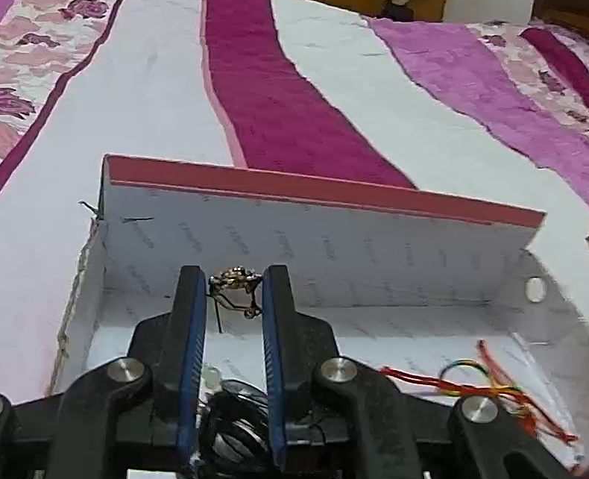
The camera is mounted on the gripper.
(1) Find the distance between point (190, 432) and the camera. Answer in centimeters. Round it.
Solution: 7 cm.
(2) Depth estimate for point (484, 11), please. Answer in centimeters. Round it.
Solution: 212 cm.
(3) what is distance of point (249, 459) to the camera
Answer in centimeters. Round it.
Solution: 15 cm.
(4) Do you think point (559, 45) or point (312, 408) is closer to the camera?
Solution: Point (312, 408).
(5) Estimate the distance from the camera to point (236, 2). Answer in centimeters. Round it.
Solution: 102 cm.
(6) How far is point (51, 433) from where the picture was taken, in centimeters? Round it.
Solution: 6 cm.
(7) What's the 3D distance point (236, 2) to point (51, 433), in centimeters? Round it.
Solution: 114 cm.
(8) Measure how far point (190, 432) and point (559, 45) are from each other. Answer in centimeters. Round it.
Solution: 173 cm.
